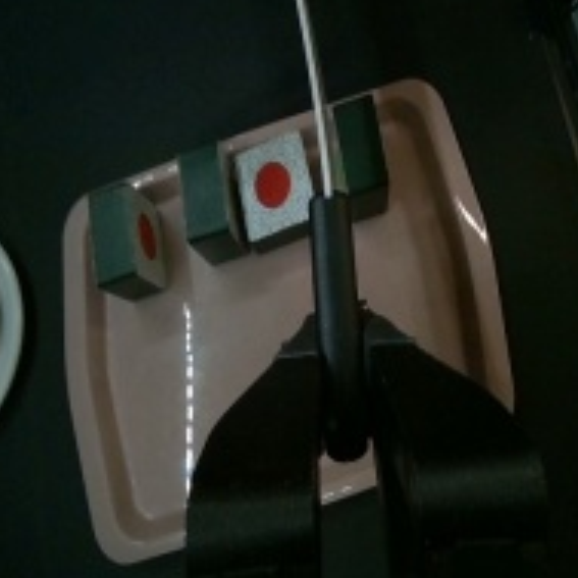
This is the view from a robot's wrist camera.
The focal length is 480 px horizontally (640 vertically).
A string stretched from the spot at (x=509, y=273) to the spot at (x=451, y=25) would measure 10.6 cm.
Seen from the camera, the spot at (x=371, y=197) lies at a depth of 22.5 cm.
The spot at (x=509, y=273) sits 23.6 cm from the camera.
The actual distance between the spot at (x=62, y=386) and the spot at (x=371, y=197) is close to 18.1 cm.
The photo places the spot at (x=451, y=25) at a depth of 25.1 cm.
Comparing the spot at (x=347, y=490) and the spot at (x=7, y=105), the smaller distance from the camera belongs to the spot at (x=347, y=490).
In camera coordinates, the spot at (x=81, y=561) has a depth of 25.8 cm.
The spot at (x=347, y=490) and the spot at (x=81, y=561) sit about 14.1 cm from each other.
